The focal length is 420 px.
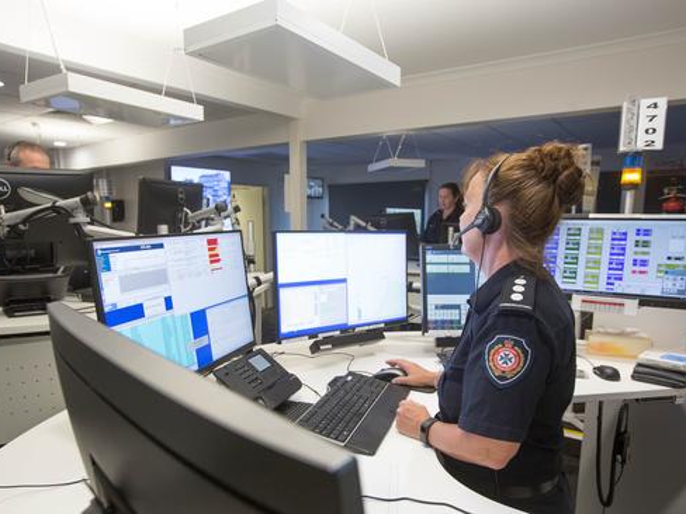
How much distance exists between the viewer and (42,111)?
4.46m

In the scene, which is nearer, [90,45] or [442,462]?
[442,462]

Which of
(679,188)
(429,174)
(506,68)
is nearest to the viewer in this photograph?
(506,68)

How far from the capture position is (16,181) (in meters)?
1.68

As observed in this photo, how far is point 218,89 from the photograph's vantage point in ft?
11.8

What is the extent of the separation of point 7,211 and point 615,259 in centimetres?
246

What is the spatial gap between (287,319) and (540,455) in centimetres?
83

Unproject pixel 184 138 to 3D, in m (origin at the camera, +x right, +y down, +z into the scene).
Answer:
(-2.03, -1.52, 5.28)

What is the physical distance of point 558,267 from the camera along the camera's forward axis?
1.80 metres

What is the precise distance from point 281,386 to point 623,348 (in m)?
1.45

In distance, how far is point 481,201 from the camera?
1078 mm

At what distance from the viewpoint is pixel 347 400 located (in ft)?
3.76

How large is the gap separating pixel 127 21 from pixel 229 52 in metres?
1.88

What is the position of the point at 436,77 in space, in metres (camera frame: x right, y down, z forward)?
(0.81, -1.56, 3.67)

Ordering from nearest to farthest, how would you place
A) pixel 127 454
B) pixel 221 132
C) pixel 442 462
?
pixel 127 454
pixel 442 462
pixel 221 132

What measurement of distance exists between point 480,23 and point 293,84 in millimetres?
1660

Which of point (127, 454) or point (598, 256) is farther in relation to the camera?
point (598, 256)

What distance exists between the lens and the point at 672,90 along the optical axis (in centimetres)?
289

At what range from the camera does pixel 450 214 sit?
442cm

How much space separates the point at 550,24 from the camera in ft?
9.13

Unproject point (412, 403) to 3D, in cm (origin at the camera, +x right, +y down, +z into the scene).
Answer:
(17, 37, 106)

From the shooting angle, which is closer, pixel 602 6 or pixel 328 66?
pixel 328 66

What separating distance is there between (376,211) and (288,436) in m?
8.98
